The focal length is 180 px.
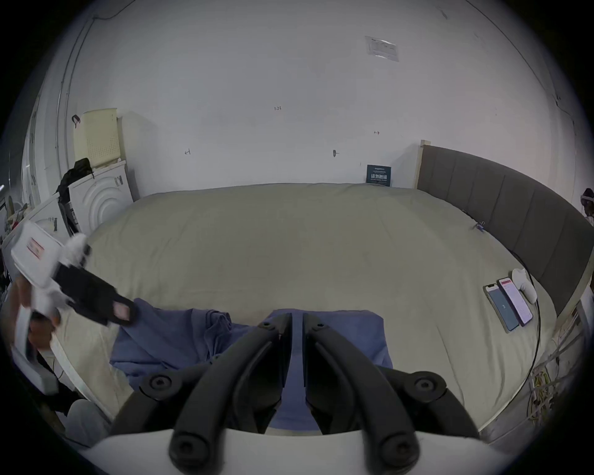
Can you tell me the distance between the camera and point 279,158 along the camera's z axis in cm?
100.2

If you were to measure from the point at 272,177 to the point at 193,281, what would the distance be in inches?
34.66

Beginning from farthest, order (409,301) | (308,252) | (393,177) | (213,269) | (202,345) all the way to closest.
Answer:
(393,177)
(308,252)
(213,269)
(409,301)
(202,345)

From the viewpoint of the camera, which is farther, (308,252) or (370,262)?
(308,252)

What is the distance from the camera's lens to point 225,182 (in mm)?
1074

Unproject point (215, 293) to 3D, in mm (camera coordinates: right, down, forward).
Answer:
(-153, 104, 297)

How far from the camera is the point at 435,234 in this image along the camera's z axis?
447 mm

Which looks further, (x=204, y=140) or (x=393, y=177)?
(x=393, y=177)

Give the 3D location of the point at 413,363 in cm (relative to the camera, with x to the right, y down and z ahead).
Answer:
(16.9, 18.3, 17.5)

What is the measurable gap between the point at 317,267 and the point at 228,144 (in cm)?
99.0

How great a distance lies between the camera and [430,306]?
253 millimetres

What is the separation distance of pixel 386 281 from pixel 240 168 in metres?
1.038

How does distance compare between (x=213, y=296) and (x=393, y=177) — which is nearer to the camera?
(x=213, y=296)

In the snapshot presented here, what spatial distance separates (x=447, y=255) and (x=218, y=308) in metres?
0.556

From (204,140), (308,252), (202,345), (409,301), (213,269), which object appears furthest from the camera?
(204,140)

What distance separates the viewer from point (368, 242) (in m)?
0.434

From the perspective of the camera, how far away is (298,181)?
1.075 metres

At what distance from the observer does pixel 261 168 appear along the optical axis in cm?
103.0

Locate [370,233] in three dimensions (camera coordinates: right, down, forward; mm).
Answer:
(212, -14, 476)

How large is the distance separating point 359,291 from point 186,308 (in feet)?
1.049

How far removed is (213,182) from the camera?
1072mm

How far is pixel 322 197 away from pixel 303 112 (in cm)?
56.7

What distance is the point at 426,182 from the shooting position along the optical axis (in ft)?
2.779
